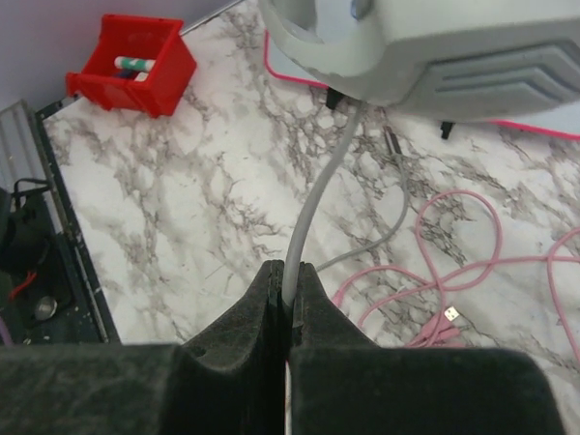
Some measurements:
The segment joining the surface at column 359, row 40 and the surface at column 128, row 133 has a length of 54.4 centimetres.
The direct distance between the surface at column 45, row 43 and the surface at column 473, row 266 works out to 69.2 centimetres.
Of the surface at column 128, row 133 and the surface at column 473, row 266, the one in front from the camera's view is the surface at column 473, row 266.
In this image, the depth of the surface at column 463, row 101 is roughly 15.7 centimetres.
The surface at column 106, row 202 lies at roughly 59.1 centimetres from the camera.
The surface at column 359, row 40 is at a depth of 16.3 centimetres.
